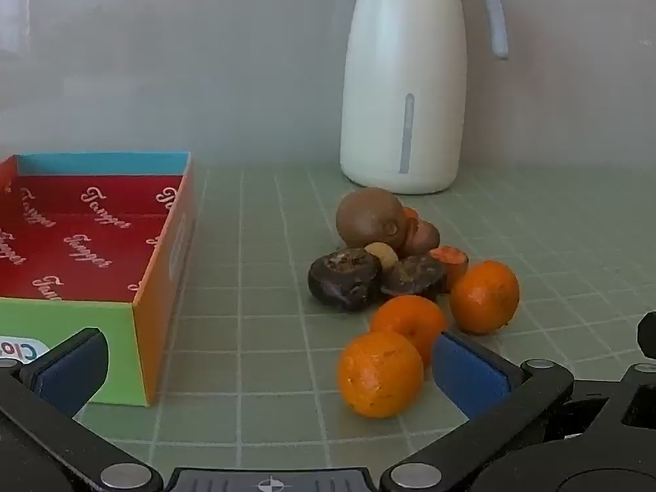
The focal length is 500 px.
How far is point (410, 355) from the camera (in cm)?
20.1
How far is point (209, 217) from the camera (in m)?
0.426
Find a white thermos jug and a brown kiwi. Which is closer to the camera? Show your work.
White thermos jug: at (405, 60), depth ~ 43.6 cm
Brown kiwi: at (369, 215), depth ~ 33.7 cm
Depths: 33.7 < 43.6
Answer: brown kiwi
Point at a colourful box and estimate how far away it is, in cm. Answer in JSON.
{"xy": [45, 248], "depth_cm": 35.4}
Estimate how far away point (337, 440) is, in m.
0.196
